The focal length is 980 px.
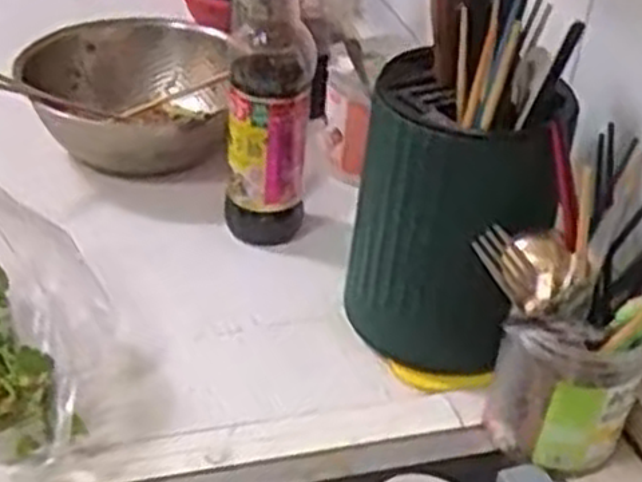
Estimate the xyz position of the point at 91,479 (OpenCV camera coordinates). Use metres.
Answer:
(-0.157, 0.163, 0.660)

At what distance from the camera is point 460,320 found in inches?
29.53

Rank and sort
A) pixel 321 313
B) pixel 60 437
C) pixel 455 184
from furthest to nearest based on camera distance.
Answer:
1. pixel 321 313
2. pixel 455 184
3. pixel 60 437

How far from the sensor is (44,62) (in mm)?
1055

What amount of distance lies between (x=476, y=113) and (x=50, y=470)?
0.372 m

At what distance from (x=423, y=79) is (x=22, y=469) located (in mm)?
392

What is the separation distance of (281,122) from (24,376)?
0.997 feet

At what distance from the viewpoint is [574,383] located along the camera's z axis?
64.8cm

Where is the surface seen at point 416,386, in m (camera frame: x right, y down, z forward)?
(0.074, 0.112, 0.758)

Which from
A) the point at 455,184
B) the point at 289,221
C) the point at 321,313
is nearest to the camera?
the point at 455,184

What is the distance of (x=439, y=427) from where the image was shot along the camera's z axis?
730 millimetres

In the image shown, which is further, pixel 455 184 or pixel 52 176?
pixel 52 176

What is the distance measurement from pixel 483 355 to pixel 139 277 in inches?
11.81

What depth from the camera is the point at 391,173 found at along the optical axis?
2.323 feet

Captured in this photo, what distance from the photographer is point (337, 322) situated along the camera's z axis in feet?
2.612

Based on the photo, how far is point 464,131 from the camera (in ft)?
2.152

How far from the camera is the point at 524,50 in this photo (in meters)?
0.665

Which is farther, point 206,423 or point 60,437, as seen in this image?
point 206,423

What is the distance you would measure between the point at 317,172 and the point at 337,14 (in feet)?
0.616

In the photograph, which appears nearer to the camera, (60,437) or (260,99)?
(60,437)

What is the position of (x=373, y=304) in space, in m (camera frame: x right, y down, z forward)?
(0.042, 0.050, 0.772)

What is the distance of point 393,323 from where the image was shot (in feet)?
2.518

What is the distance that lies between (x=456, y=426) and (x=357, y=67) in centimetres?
37.2
